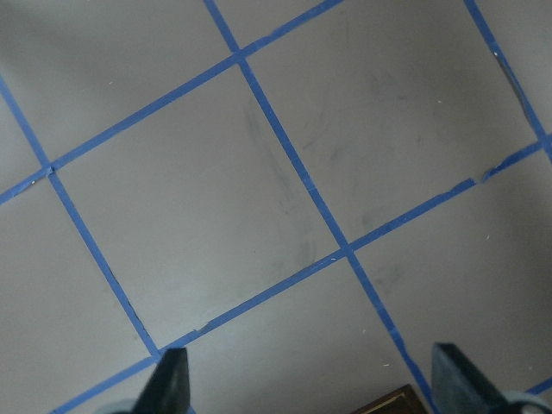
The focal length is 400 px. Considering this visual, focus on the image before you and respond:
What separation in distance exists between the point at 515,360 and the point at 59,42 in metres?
0.61

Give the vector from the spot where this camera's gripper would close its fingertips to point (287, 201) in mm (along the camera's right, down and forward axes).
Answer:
(-1, -66, 275)

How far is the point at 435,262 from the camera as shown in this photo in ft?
1.43

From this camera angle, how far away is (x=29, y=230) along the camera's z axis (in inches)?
17.55

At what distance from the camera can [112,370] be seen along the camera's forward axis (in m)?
0.45

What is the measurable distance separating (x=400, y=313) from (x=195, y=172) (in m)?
0.27

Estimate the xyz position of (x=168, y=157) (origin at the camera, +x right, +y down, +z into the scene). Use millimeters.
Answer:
(-118, -56, 436)

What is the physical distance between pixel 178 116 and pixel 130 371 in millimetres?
290

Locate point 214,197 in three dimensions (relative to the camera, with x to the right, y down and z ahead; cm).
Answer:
(-6.8, -1.3, 43.8)

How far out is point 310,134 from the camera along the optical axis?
0.43 metres

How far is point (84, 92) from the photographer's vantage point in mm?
434

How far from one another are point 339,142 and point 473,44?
6.84 inches

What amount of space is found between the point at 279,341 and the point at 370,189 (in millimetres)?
196

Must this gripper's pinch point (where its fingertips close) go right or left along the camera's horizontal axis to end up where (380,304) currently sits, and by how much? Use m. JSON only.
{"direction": "right", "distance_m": 0.102}

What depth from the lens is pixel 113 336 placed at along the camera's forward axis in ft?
1.48

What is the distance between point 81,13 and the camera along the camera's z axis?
0.43 meters

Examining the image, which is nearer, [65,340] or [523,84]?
[523,84]

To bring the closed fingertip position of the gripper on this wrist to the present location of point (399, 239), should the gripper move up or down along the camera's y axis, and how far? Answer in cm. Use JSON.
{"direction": "up", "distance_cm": 2.4}

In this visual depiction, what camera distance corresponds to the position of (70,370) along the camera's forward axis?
455 millimetres

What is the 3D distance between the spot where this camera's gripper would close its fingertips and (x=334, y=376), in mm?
318

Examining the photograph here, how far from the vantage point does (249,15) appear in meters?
0.42

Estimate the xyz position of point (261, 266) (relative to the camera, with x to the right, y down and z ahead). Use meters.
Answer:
(-0.017, 0.064, 0.441)

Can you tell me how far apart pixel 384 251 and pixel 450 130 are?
14.7 cm
